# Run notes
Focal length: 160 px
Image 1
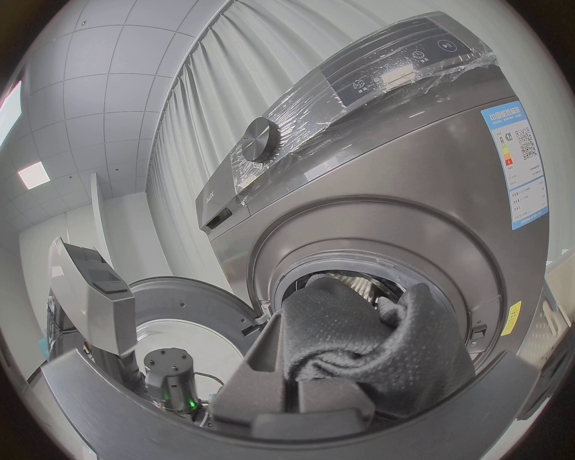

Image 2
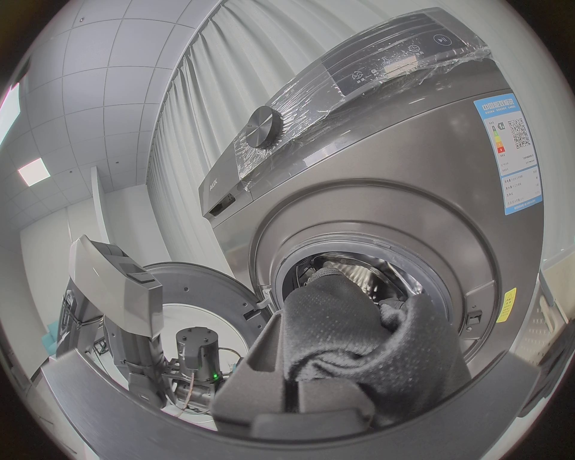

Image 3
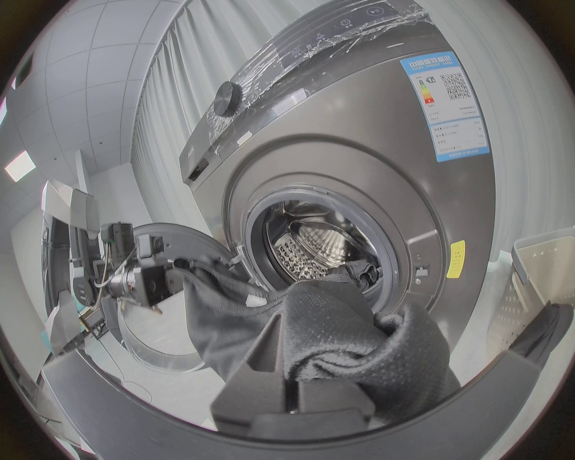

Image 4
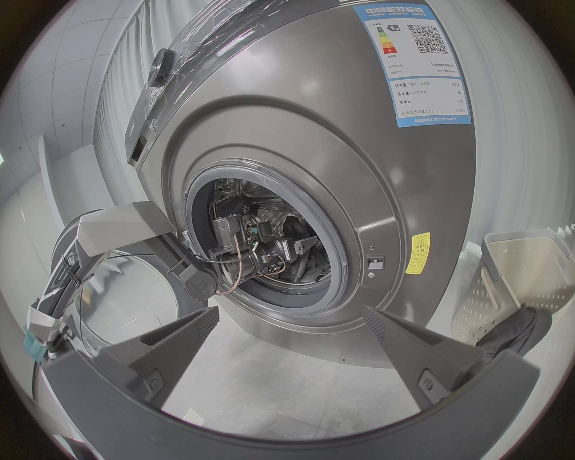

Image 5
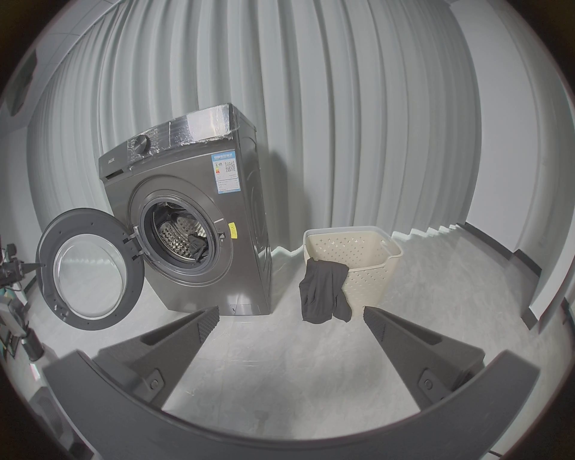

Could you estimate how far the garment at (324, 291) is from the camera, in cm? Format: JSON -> {"estimate_cm": 50.2}
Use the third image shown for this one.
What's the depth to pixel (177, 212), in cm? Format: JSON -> {"estimate_cm": 186.3}
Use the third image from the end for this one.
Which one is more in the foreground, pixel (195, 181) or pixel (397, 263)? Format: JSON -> {"estimate": "pixel (397, 263)"}
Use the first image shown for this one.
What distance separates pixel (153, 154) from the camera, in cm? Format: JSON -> {"estimate_cm": 232.4}
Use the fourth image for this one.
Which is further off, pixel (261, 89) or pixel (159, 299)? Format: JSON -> {"estimate": "pixel (159, 299)"}
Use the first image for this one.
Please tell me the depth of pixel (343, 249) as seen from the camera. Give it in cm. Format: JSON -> {"estimate_cm": 18.7}
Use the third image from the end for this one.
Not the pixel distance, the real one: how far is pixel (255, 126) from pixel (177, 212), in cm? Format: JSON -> {"estimate_cm": 223.2}
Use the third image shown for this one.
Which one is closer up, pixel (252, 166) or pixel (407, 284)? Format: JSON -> {"estimate": "pixel (407, 284)"}
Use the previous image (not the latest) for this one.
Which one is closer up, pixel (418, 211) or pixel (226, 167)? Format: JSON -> {"estimate": "pixel (418, 211)"}
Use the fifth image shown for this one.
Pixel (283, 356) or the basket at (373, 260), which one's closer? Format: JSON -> {"estimate": "pixel (283, 356)"}
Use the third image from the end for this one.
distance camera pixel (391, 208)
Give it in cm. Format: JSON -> {"estimate_cm": 16.8}
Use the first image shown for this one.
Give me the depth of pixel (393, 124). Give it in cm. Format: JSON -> {"estimate_cm": 10.4}
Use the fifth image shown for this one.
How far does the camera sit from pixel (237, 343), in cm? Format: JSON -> {"estimate_cm": 57.6}
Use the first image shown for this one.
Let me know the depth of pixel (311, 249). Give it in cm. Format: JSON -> {"estimate_cm": 21.6}
